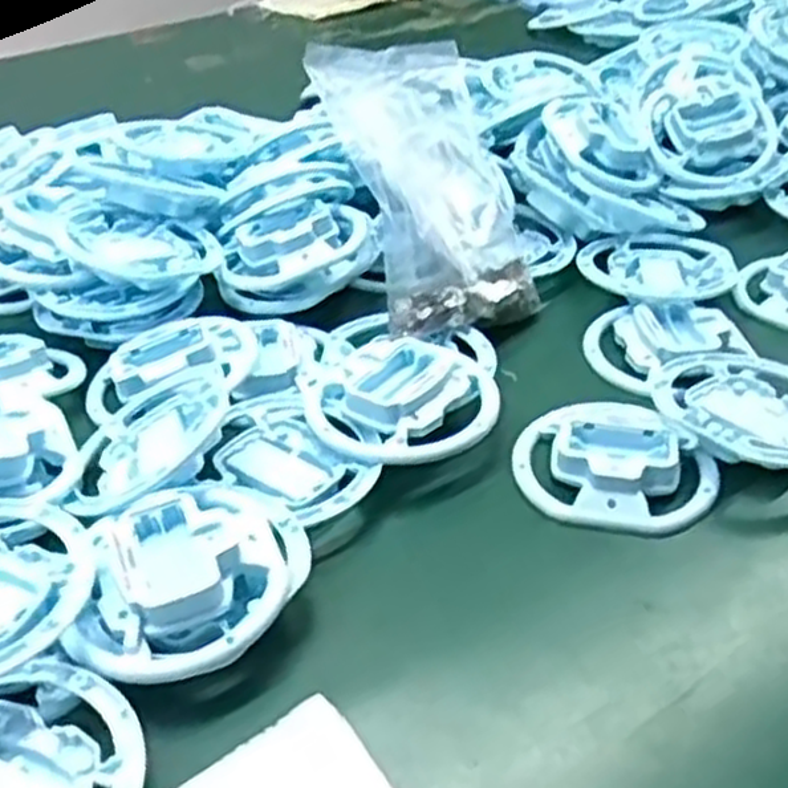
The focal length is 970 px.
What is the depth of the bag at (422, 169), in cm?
61.8
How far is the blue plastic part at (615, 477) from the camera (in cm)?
49.4
